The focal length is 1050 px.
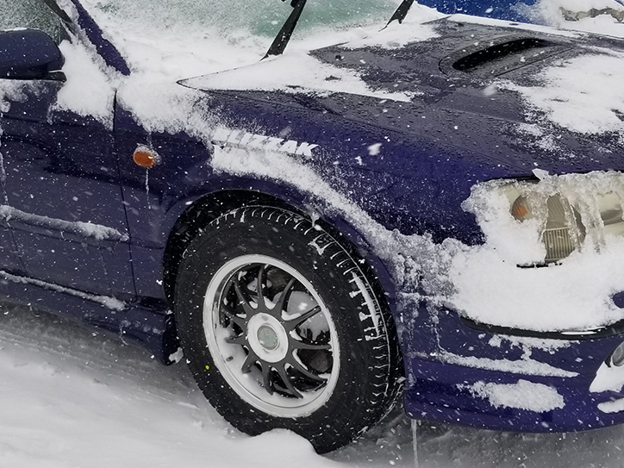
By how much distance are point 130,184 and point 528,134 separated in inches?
47.6

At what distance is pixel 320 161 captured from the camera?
2.82 metres

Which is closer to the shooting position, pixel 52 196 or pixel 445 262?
pixel 445 262

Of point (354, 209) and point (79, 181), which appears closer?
point (354, 209)

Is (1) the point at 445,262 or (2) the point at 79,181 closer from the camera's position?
(1) the point at 445,262

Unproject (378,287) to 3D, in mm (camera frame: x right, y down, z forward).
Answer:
(178, 143, 2826)

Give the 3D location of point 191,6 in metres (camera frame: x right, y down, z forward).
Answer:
(-0.40, -0.75, 3.47)

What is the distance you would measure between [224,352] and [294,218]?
535mm

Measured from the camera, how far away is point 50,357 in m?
3.86

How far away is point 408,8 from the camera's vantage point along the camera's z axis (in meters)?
4.02

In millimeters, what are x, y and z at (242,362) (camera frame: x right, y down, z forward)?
(-211, 390, 3199)

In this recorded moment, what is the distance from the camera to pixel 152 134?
3.13m

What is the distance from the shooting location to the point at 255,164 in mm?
2918

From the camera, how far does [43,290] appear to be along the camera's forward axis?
3.62m

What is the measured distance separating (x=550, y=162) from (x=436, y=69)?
0.68 m

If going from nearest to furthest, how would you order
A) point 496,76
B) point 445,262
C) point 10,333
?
1. point 445,262
2. point 496,76
3. point 10,333

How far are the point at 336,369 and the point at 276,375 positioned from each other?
0.92 feet

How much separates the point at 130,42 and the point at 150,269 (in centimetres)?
71

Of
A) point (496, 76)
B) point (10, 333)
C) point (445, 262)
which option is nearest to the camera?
point (445, 262)

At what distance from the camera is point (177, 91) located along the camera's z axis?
123 inches

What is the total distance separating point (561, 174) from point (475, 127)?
0.92ft

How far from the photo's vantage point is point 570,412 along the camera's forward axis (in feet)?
8.83

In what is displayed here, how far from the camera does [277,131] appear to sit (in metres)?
2.91
